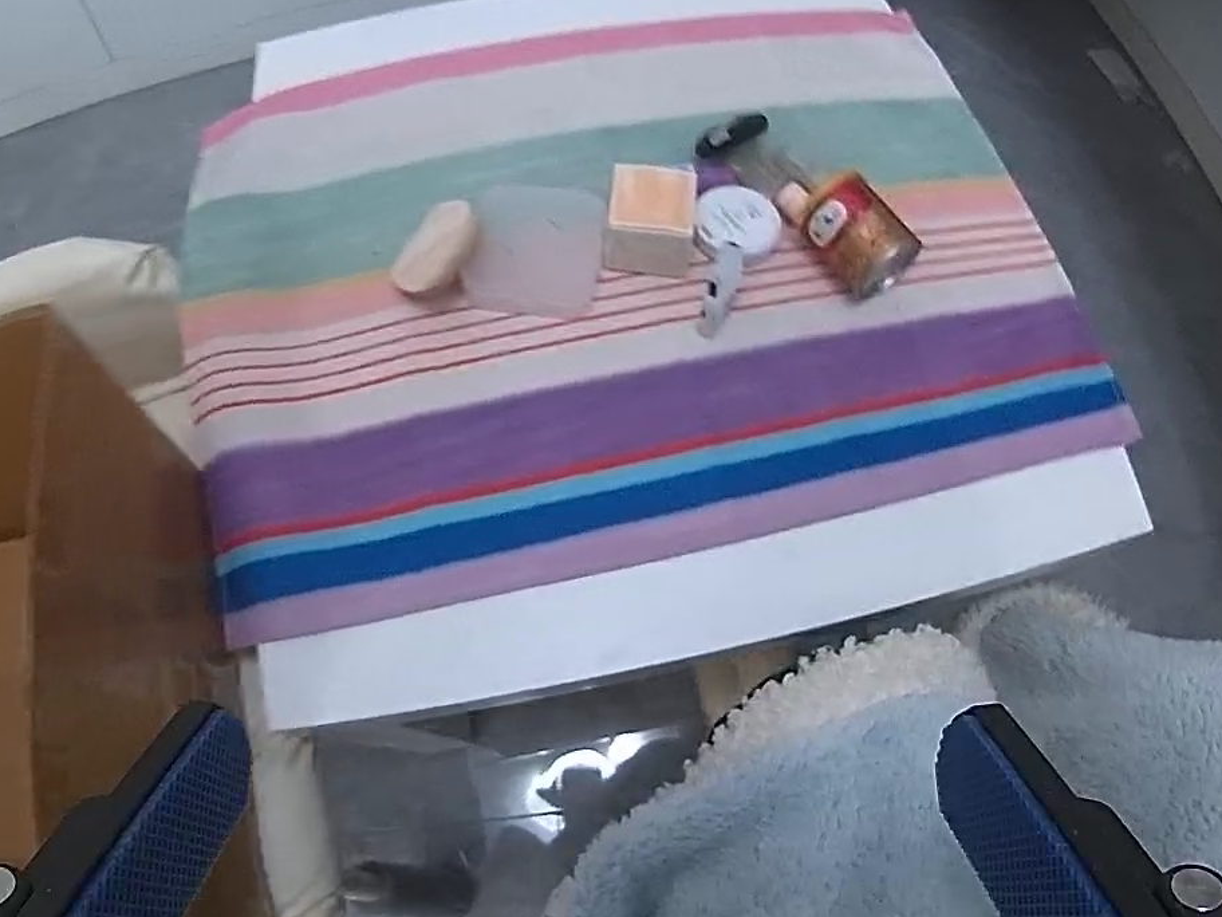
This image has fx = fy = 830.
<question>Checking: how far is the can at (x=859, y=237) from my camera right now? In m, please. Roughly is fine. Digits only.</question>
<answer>0.47</answer>
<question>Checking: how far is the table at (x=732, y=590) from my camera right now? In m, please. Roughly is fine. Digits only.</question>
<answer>0.44</answer>
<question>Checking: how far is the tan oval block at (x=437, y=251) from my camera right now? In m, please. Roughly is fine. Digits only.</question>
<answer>0.47</answer>
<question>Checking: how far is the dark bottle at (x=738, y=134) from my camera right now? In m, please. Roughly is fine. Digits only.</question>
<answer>0.51</answer>
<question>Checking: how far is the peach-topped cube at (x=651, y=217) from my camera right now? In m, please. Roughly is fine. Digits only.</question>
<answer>0.47</answer>
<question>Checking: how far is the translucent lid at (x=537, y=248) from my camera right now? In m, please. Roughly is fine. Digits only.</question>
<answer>0.48</answer>
